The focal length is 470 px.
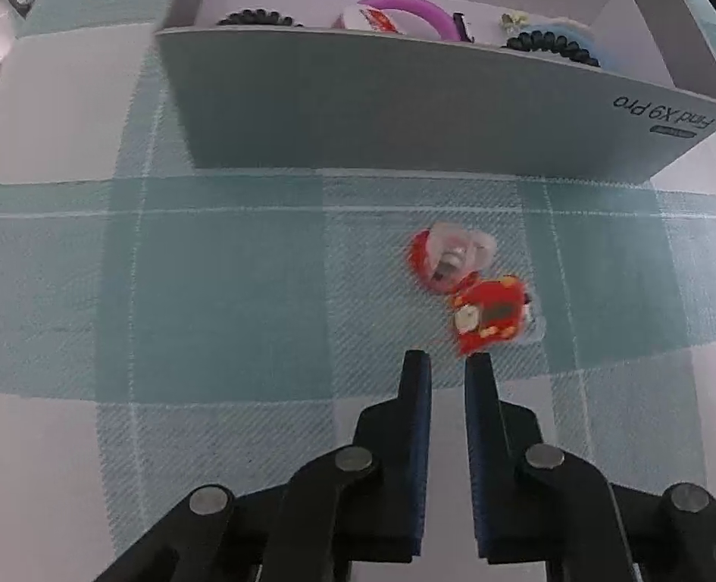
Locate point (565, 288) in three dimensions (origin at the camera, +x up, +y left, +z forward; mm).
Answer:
(0, -73, 153)

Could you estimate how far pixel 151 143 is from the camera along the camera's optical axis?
5.75 inches

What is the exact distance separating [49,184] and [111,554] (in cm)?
12.1

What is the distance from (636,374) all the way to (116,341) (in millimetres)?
177

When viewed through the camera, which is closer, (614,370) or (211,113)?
(211,113)

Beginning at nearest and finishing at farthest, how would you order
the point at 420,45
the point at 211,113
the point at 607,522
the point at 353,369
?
the point at 607,522 < the point at 420,45 < the point at 211,113 < the point at 353,369

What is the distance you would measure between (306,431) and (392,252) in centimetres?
6.2

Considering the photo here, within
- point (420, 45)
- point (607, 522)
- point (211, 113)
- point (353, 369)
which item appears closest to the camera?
point (607, 522)

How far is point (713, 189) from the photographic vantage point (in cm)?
17.7

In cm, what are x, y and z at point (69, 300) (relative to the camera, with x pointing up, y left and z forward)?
(-0.5, 9.3, 12.9)

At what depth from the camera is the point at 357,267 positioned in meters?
0.15

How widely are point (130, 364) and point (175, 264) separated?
3.3 cm

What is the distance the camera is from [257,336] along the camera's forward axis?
0.14 metres

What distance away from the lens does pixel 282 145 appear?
0.14 m

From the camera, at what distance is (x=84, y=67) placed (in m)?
0.15

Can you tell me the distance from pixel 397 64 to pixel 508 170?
7.5cm

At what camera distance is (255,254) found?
142mm

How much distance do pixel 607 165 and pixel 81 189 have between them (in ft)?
0.63

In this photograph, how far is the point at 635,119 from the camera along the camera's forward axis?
121mm

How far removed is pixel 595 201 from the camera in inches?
6.49

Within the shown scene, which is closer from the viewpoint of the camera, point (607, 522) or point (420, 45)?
point (607, 522)

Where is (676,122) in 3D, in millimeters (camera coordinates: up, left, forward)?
(55, -104, 121)
